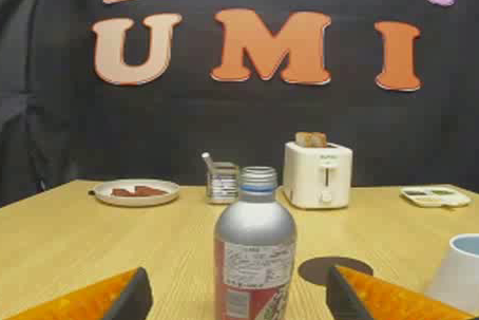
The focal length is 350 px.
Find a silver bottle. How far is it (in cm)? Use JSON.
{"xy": [254, 253], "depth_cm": 22.5}
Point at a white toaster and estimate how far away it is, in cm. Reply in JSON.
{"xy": [318, 173], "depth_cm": 64.9}
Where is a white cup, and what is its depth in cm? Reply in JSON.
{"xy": [478, 274], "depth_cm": 22.3}
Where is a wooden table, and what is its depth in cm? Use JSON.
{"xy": [53, 251], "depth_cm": 42.3}
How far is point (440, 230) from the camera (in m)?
0.480
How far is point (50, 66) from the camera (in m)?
0.942
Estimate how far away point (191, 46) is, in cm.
89.4
